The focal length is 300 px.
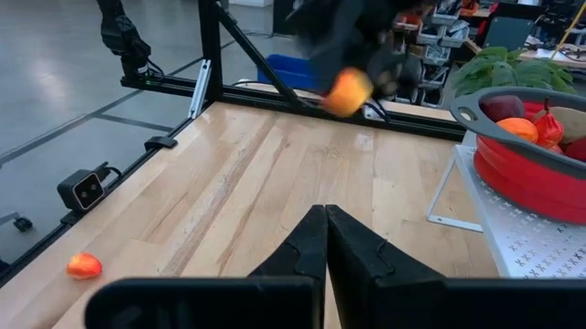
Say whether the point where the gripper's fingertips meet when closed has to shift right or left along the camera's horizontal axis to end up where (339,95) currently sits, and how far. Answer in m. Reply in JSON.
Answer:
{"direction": "right", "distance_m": 0.022}

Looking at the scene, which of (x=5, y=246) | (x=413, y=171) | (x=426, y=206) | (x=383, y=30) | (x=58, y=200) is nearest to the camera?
(x=383, y=30)

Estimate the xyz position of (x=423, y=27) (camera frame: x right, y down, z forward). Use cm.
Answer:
(91.0, -98.0, 206.1)

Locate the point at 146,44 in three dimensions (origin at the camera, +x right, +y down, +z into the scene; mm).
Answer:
(-406, -338, 806)

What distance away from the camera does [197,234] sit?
0.42 m

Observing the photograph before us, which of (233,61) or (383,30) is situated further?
(233,61)

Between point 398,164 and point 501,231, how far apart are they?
1.116ft

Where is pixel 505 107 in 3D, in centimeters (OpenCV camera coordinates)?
(22.8, -6.4, 31.5)

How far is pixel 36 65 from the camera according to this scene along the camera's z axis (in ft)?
10.66

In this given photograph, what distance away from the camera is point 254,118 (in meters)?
0.73

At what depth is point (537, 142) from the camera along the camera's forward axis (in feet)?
0.94

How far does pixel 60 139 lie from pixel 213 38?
6.904ft

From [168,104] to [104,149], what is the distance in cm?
83.0

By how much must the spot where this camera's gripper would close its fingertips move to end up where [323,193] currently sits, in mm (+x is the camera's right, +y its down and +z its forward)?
(41, 28, 406)

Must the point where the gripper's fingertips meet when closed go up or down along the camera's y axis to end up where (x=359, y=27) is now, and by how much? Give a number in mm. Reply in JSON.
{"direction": "up", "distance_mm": 133}

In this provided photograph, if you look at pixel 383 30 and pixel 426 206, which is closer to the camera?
pixel 383 30

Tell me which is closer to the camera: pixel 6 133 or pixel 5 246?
pixel 5 246

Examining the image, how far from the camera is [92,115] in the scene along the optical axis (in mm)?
2467

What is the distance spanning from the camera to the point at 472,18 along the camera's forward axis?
2.06 m

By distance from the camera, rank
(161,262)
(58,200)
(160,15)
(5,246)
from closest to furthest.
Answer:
(161,262), (5,246), (58,200), (160,15)

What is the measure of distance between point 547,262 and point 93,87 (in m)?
3.59

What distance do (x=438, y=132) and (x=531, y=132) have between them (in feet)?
1.44

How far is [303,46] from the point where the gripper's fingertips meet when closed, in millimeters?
174

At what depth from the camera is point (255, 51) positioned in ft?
2.29

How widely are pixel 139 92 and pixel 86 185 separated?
9.457 ft

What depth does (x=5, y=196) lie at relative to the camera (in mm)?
1638

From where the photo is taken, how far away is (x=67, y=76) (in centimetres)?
310.3
